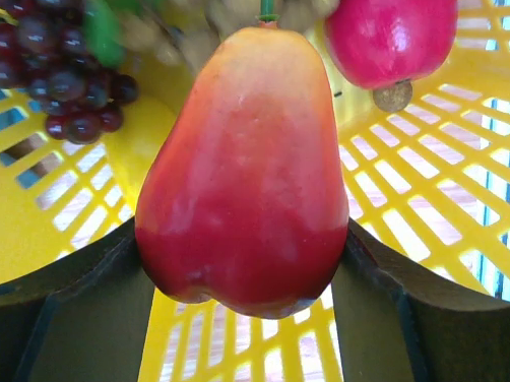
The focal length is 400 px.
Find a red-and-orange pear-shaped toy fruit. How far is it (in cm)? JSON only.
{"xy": [245, 170], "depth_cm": 9.9}
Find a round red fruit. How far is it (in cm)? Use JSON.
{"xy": [391, 17], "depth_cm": 21.6}
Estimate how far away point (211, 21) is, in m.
0.190
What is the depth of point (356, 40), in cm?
23.2
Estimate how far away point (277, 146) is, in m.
0.100
